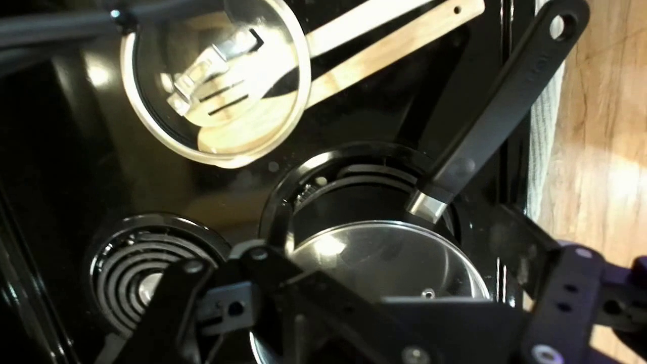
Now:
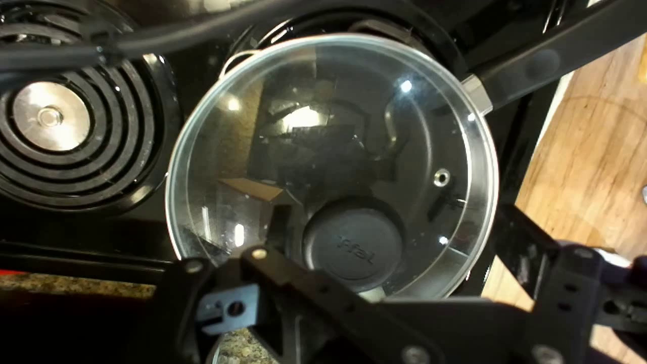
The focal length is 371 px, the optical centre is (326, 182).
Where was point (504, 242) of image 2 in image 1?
on the gripper
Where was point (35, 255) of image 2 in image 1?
out of view
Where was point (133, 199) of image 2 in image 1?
hidden
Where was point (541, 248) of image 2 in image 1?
on the gripper
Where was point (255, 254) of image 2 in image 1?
on the gripper
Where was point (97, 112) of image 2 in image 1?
hidden
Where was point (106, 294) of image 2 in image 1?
out of view
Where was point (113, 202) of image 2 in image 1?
hidden
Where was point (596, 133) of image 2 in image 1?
out of view
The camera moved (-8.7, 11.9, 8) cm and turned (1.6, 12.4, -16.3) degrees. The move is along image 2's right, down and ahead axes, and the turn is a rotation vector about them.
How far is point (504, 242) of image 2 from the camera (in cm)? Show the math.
Same point in image 1: it moves with the camera, so can't triangulate
Depth by eye ≈ 15.1 cm
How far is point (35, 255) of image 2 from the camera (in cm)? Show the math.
Same point in image 1: out of view, so can't triangulate
Depth by eye ≈ 33.3 cm
